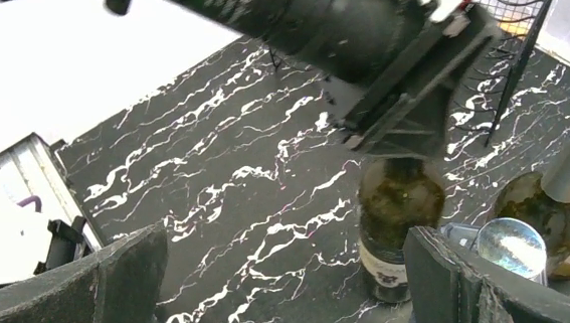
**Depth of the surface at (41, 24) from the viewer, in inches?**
Approximately 25.3 in.

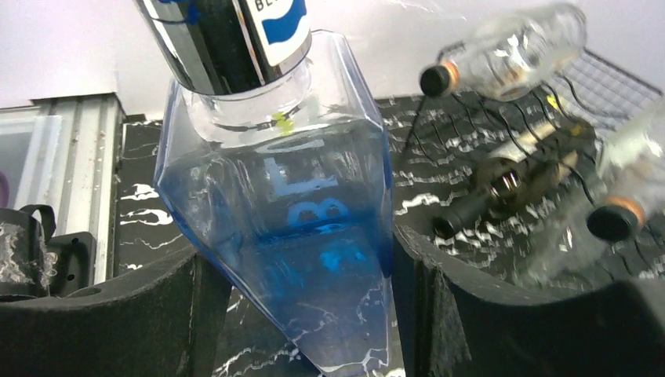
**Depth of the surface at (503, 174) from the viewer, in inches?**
Approximately 15.1 in.

